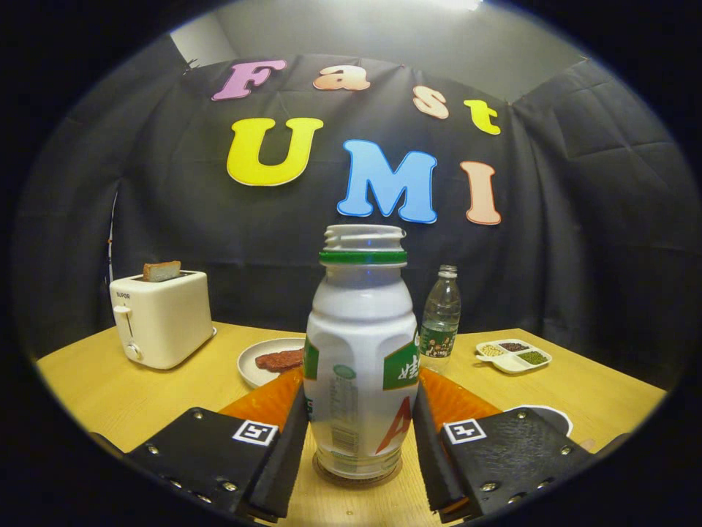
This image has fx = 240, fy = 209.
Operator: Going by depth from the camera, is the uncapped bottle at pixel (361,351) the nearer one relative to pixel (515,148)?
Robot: Yes
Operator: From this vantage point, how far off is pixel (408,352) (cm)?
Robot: 9.3 cm
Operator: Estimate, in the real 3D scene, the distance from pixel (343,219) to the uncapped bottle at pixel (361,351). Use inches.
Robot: 26.1 in
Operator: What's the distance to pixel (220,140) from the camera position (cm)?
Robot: 63.6 cm
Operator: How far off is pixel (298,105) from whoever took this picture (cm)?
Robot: 68.6 cm
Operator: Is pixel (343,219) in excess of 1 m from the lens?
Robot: No
